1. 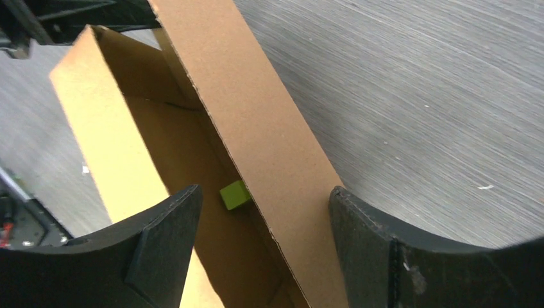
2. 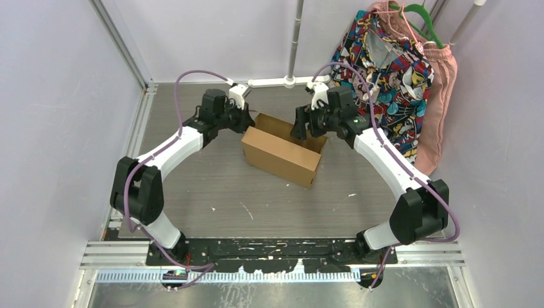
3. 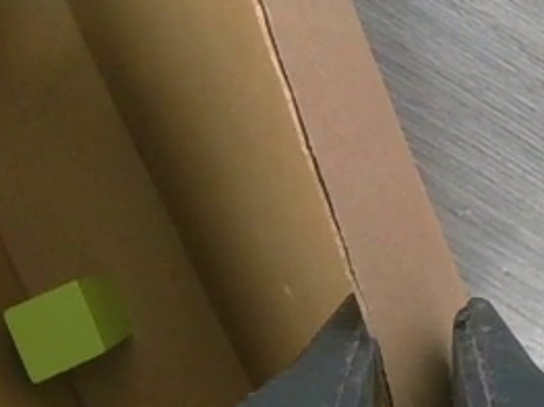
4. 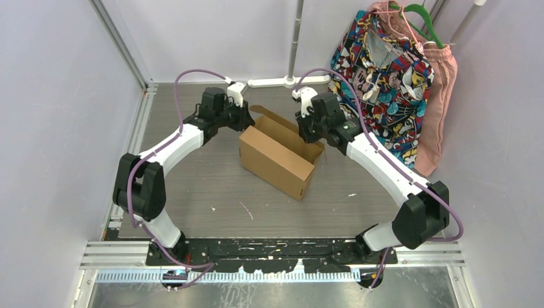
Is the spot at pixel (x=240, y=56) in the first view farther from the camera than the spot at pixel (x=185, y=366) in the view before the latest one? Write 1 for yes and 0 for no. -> 0
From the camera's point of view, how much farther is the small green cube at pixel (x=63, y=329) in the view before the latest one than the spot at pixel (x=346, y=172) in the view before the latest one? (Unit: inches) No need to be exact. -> 6 inches
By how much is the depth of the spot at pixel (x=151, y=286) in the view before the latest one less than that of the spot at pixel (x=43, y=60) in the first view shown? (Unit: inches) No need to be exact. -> 6 inches
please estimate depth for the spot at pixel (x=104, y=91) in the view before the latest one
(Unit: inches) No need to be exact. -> 13 inches
